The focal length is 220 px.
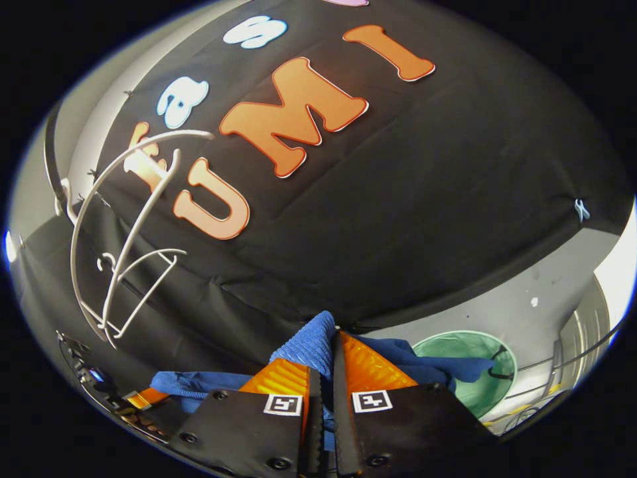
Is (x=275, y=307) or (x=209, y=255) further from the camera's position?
(x=275, y=307)

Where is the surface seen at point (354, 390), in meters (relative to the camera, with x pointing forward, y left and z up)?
(0.070, -0.016, -0.075)

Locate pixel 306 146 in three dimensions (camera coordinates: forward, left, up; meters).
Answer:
(0.553, 0.033, 0.298)

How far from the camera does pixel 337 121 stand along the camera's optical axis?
1.670ft

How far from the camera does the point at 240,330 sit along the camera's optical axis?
0.836m

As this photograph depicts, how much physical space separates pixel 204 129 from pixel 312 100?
0.363 metres

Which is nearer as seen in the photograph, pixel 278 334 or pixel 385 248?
pixel 385 248

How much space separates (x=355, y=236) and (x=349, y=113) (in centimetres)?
45.9

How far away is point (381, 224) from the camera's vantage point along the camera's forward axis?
0.696m

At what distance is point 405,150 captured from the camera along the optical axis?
0.535m

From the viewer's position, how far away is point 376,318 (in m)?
1.094

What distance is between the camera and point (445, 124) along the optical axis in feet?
1.504

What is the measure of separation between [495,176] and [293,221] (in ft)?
2.425

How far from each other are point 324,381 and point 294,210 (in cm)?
63.8

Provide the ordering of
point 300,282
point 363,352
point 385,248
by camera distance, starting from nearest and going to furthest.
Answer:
point 363,352 → point 385,248 → point 300,282

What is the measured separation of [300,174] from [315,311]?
2.562ft

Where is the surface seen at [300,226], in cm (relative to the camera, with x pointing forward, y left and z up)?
(72.4, 6.2, 4.8)

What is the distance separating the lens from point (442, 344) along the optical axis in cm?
50.6

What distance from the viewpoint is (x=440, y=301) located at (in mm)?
923

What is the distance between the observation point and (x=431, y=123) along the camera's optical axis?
1.539 feet

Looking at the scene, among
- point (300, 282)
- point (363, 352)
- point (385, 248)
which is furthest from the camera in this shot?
point (300, 282)

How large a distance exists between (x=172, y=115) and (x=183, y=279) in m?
0.775

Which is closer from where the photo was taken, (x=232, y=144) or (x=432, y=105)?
(x=432, y=105)
